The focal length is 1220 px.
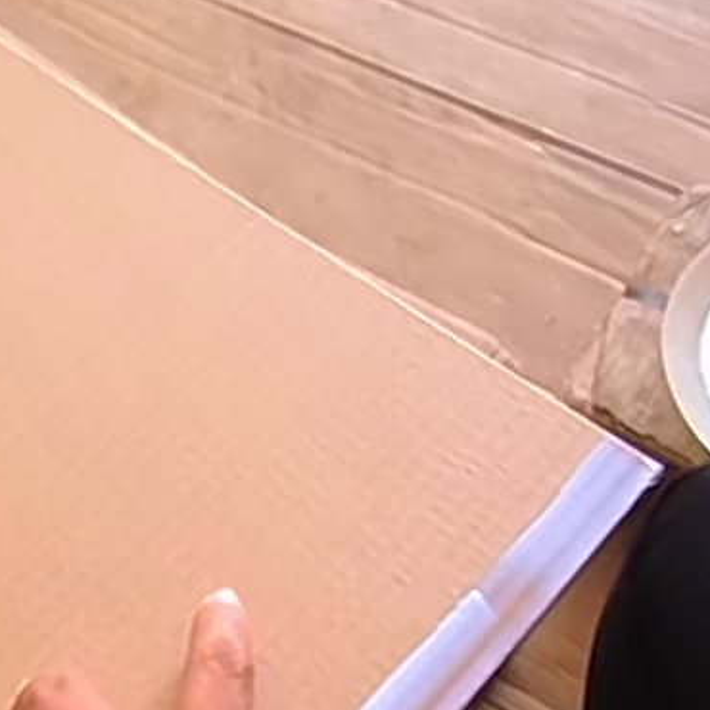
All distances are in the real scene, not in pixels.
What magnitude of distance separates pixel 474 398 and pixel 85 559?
0.142 metres

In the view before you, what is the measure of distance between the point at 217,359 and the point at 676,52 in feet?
2.315

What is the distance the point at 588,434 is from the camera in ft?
1.335

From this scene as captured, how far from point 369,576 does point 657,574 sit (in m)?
0.208

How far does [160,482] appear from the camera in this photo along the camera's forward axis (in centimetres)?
42.8

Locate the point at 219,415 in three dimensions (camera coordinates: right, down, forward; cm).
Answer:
(-4.8, 2.1, 43.8)

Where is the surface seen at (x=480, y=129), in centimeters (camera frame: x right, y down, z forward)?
(10.4, -18.6, 99.5)

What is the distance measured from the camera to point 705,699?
530 millimetres

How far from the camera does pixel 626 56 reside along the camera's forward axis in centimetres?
101.7

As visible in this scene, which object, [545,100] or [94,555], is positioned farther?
[545,100]

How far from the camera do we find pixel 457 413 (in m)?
0.421

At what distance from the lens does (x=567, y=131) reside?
986 mm

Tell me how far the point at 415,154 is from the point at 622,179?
16.9 centimetres

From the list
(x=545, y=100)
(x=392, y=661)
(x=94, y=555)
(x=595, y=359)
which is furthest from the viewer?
(x=545, y=100)

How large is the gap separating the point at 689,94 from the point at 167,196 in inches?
24.83

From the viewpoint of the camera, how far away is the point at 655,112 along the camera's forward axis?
990 millimetres

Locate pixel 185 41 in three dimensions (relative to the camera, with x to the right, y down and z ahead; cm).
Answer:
(-14.6, -27.3, 106.6)

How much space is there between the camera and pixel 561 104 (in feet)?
3.283

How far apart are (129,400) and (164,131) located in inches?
23.82

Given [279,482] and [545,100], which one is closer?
[279,482]

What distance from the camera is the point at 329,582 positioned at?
39.5 centimetres

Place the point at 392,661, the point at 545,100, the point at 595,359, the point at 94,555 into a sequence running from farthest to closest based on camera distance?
the point at 545,100 > the point at 595,359 > the point at 94,555 > the point at 392,661
